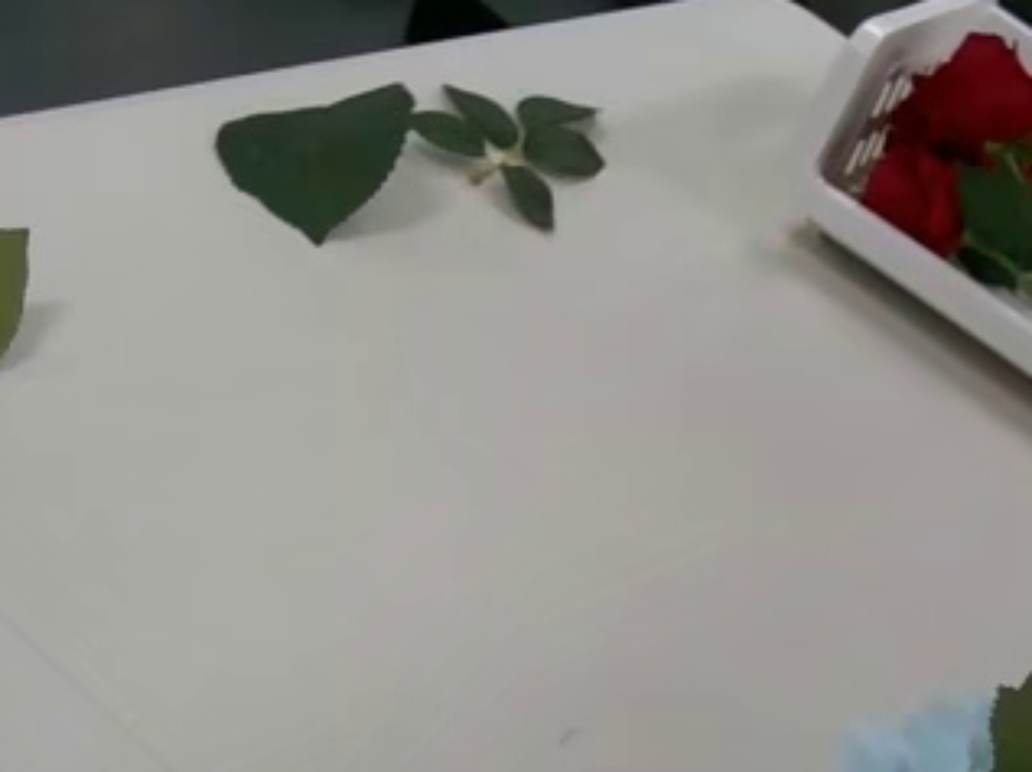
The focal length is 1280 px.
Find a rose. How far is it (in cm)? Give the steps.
Pixel: (913, 190)
Edges: (877, 167), (963, 220)
Size in pixels = √((963 - 877)² + (220 - 167)²) = 101 px
True size ≈ 5.8 cm
Distance = focal length × true size / size in pixels = 1280 × 5.8 / 101 = 73.5 cm
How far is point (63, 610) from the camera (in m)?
0.36
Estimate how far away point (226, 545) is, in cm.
40.7
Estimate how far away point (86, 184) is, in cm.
50.7
